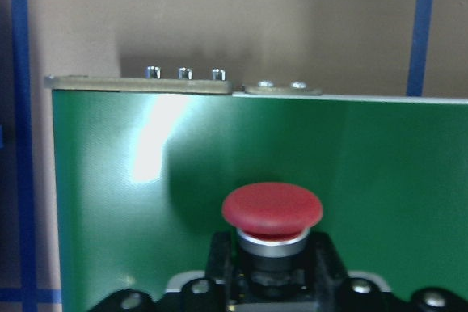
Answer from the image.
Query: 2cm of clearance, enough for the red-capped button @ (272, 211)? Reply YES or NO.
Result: NO
